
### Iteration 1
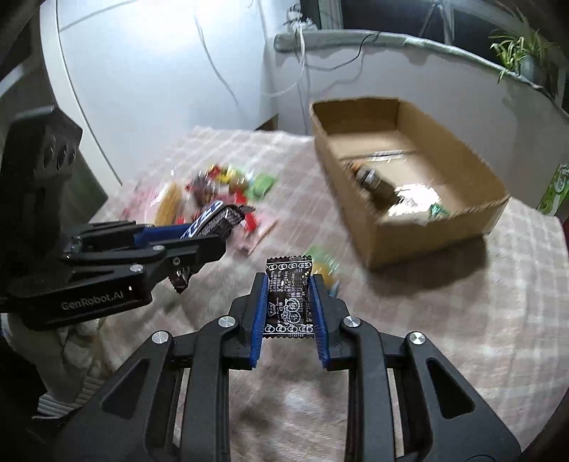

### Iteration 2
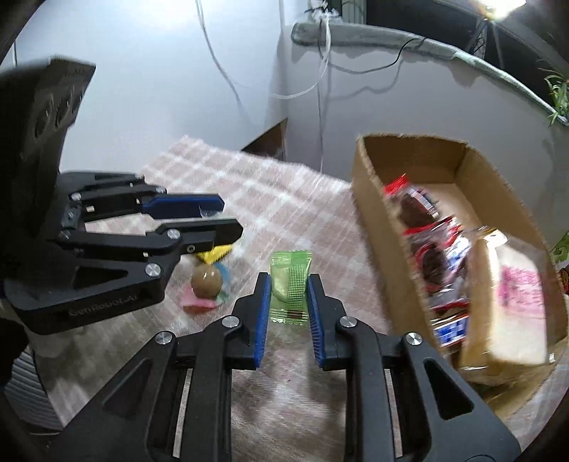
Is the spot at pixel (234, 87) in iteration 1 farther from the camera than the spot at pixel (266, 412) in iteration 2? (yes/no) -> yes
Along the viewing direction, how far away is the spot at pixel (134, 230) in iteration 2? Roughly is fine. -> about 22 cm
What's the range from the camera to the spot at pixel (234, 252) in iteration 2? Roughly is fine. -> about 19 cm
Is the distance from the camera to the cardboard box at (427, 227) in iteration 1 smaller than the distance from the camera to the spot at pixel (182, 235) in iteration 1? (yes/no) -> yes
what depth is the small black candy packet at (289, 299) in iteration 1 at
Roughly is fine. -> about 11 cm
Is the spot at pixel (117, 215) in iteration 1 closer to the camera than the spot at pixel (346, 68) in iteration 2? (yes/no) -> yes
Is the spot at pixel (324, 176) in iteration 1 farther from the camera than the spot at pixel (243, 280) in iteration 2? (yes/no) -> yes
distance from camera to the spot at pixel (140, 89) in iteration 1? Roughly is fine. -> about 32 cm
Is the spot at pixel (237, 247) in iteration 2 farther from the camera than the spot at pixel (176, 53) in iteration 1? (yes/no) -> no
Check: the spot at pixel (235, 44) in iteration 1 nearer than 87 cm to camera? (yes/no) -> yes
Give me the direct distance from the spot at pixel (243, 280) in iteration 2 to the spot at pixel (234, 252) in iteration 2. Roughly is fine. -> about 3 cm
